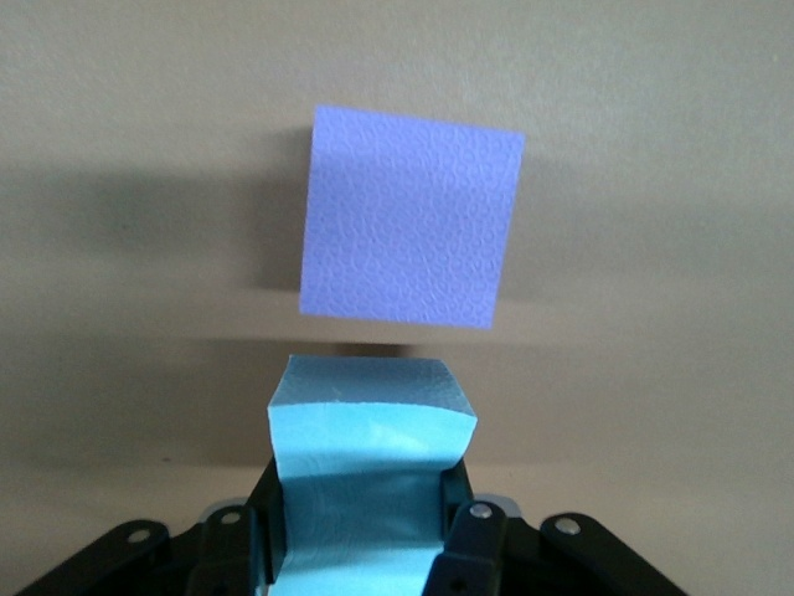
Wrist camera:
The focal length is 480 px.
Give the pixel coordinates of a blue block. (371, 478)
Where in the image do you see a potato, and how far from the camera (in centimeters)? Not found
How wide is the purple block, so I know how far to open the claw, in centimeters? 5.4
